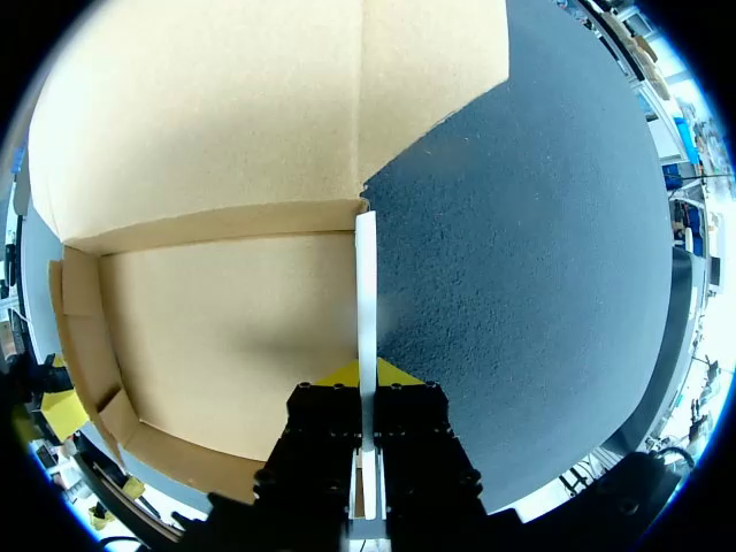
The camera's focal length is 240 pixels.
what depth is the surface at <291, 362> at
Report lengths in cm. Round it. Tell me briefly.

That's 10 cm.

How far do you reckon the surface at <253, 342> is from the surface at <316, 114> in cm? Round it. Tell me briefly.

About 11 cm apart.

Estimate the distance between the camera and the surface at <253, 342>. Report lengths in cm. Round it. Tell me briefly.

The surface at <253, 342> sits about 10 cm away.

